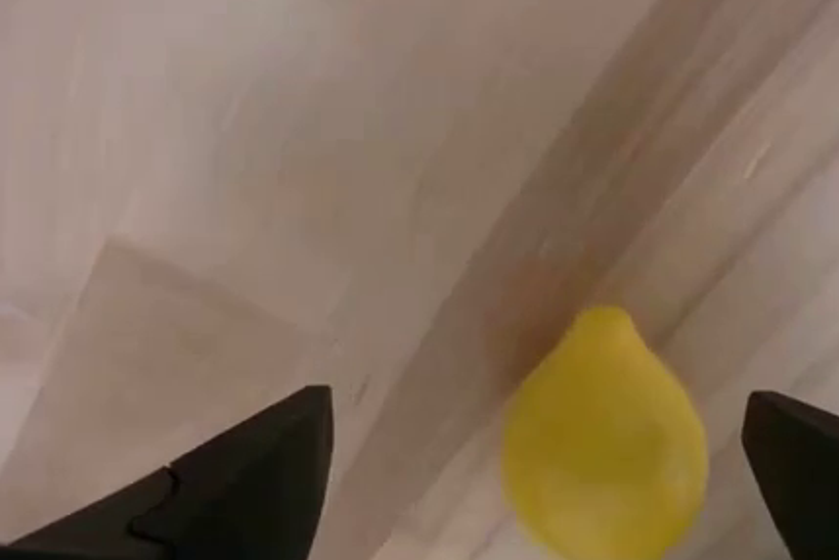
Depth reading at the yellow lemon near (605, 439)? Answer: 5.0 inches
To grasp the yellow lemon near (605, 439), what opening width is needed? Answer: 1.8 inches
